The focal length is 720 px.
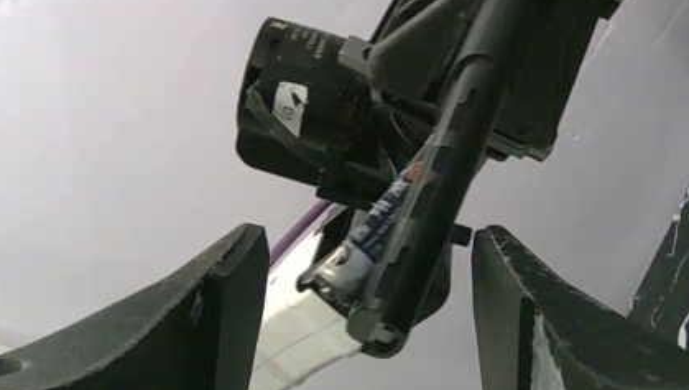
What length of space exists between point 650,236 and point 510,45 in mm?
666

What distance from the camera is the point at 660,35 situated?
0.683 metres

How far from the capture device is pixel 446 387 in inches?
32.14

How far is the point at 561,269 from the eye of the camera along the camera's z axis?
764mm

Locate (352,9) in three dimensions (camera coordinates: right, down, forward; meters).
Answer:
(0.009, -0.183, 0.695)

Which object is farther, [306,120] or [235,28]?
[235,28]

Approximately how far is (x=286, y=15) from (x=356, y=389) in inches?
16.58

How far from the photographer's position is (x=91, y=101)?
0.749m

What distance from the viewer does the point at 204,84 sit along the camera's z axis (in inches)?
28.88

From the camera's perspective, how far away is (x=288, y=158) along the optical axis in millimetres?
345

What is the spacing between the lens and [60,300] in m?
0.816

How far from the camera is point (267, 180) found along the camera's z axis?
2.487ft

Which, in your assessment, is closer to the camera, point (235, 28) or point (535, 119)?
point (535, 119)

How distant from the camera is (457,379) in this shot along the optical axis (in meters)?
0.812

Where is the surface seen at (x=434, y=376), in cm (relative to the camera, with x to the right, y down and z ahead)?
(10.4, 20.4, 81.3)

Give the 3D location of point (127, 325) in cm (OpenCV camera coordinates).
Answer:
(-2.8, 1.6, 9.5)

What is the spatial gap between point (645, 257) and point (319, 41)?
56.4 cm

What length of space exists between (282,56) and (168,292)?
0.729ft

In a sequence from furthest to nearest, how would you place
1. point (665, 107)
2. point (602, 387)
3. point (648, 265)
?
point (648, 265), point (665, 107), point (602, 387)

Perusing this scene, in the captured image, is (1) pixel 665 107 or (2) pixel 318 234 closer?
(2) pixel 318 234

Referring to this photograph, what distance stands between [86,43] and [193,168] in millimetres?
164

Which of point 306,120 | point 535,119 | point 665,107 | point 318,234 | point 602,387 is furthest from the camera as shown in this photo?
point 665,107
